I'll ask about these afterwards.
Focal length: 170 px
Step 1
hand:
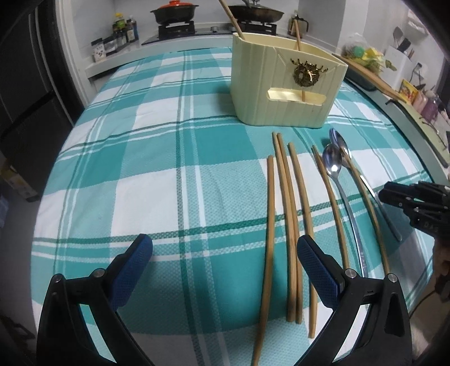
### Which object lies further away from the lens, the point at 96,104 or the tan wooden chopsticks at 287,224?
the point at 96,104

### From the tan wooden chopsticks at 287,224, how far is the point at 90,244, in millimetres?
roughly 212 mm

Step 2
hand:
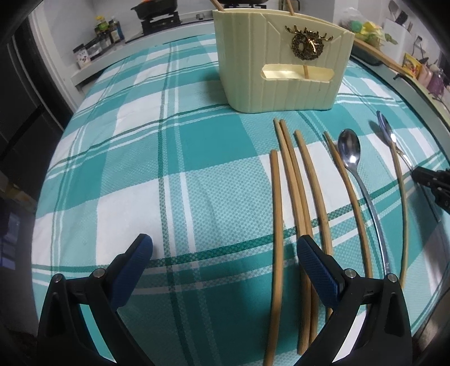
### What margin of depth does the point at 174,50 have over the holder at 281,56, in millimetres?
roughly 251 mm

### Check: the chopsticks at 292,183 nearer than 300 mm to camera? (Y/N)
Y

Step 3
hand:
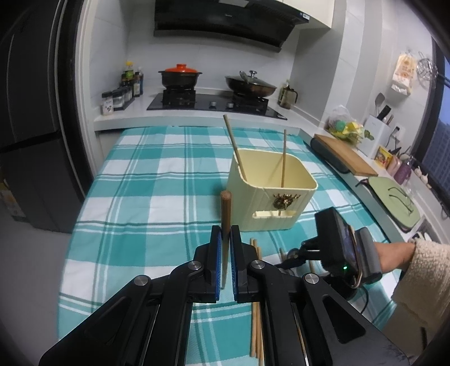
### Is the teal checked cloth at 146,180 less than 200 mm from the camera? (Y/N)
N

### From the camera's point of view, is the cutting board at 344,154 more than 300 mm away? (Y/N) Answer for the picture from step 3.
Y

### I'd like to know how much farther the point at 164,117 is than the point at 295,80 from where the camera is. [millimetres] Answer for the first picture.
roughly 77 mm

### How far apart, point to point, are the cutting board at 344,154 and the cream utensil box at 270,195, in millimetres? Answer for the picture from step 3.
roughly 588 mm

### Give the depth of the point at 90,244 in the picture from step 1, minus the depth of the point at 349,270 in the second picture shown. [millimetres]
79 mm

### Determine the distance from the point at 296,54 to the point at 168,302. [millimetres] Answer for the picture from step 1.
roughly 288 mm

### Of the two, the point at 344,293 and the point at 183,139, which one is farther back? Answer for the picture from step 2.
the point at 183,139

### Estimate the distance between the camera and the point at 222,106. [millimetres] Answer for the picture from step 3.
roughly 867 mm

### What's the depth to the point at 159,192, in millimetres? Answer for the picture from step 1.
roughly 180 mm

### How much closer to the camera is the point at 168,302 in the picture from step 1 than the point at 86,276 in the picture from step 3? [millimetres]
86 mm

